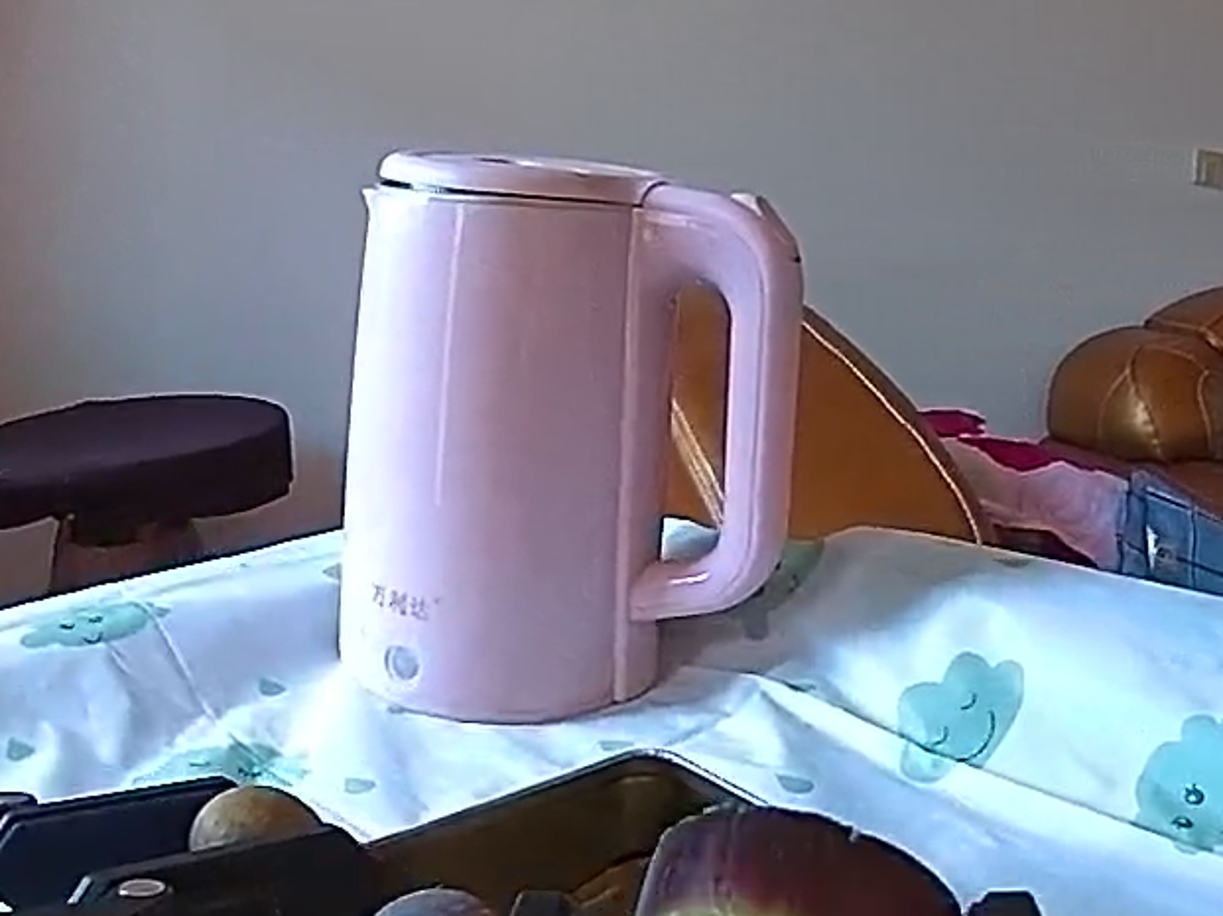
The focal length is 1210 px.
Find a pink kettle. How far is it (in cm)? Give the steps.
Position in the image: (514, 584)
Edges: (549, 719), (590, 163)
Size in the image = sqrt((590 - 549)^2 + (719 - 163)^2) = 558 px
Real size: about 21.4 cm
Distance from the camera = focal length * real size / size in the image = 1210 * 21.4 / 558 = 46.4 cm
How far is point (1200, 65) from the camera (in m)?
2.48
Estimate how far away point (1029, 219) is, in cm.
248.0
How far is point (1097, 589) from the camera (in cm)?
46.7
